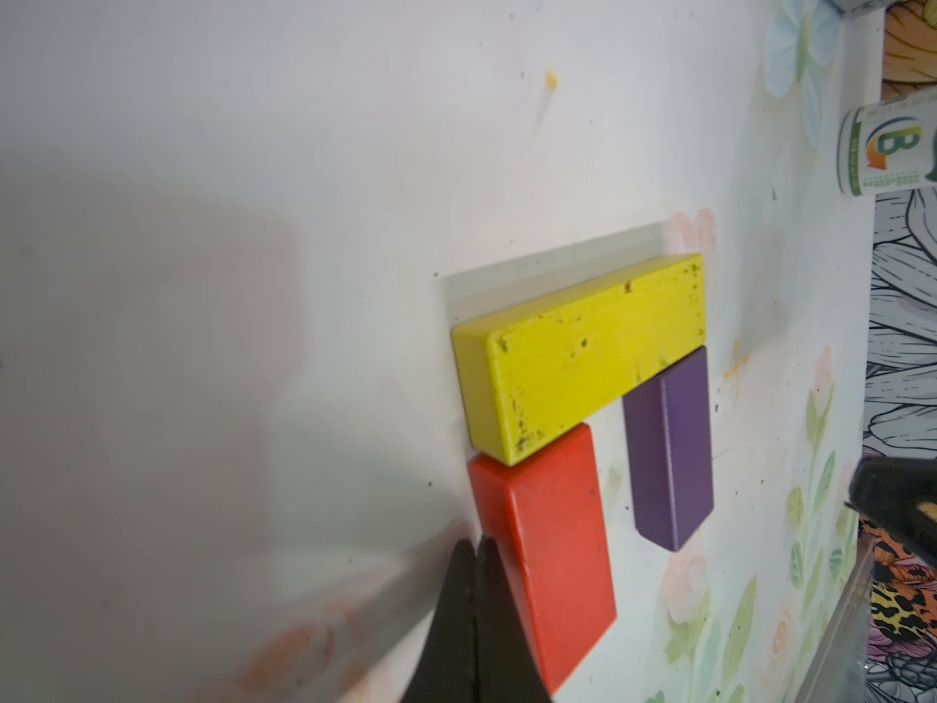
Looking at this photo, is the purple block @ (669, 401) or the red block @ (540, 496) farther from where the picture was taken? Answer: the purple block
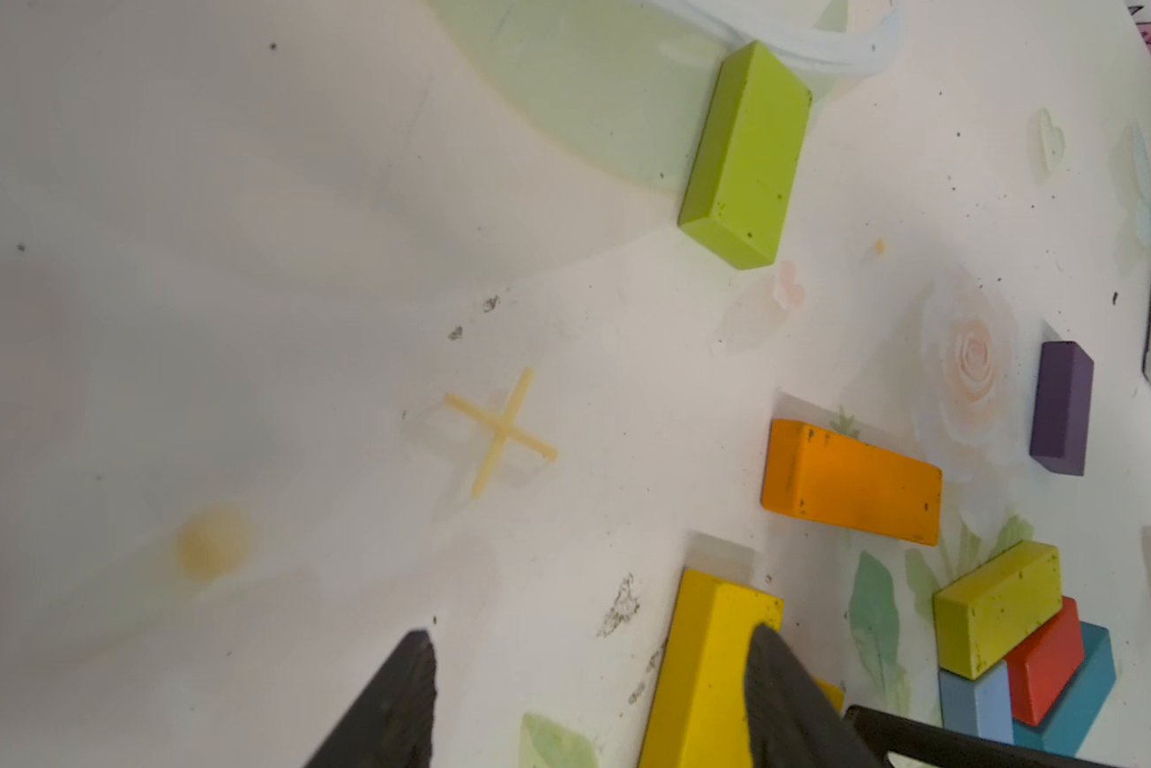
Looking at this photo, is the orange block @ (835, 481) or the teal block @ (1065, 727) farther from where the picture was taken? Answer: the teal block
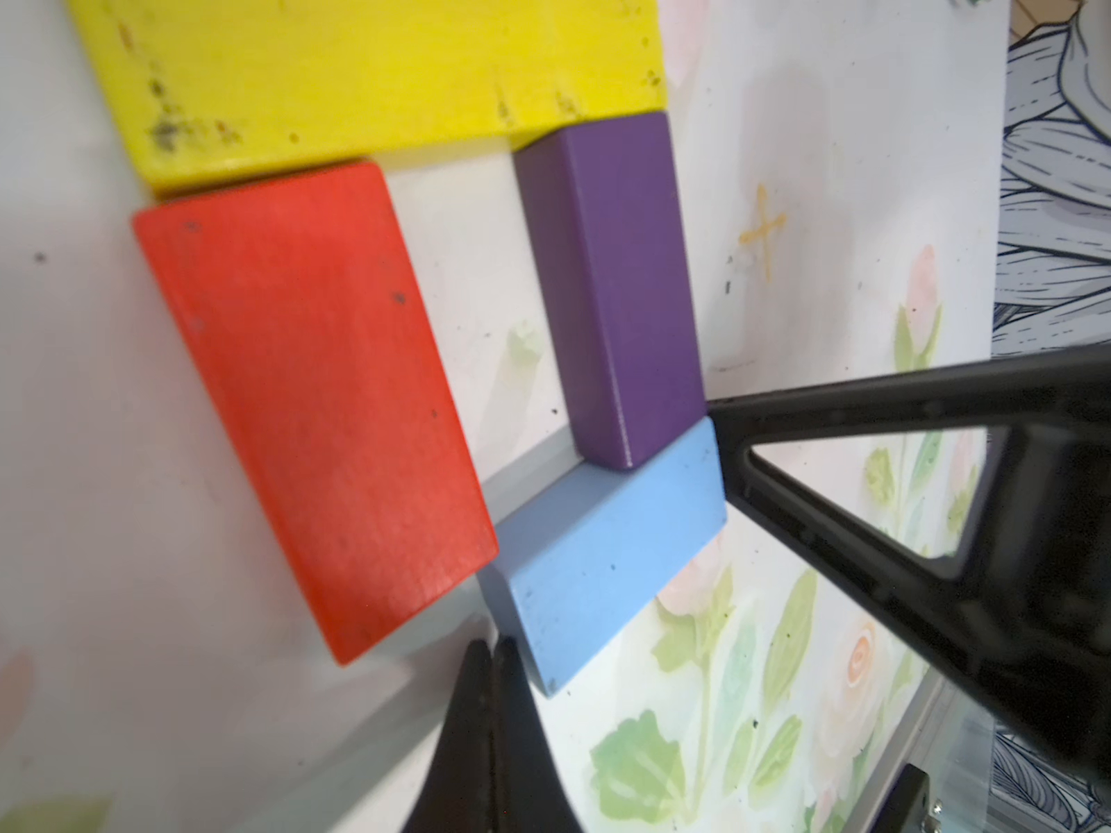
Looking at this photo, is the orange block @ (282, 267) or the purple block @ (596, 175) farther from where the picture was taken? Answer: the purple block
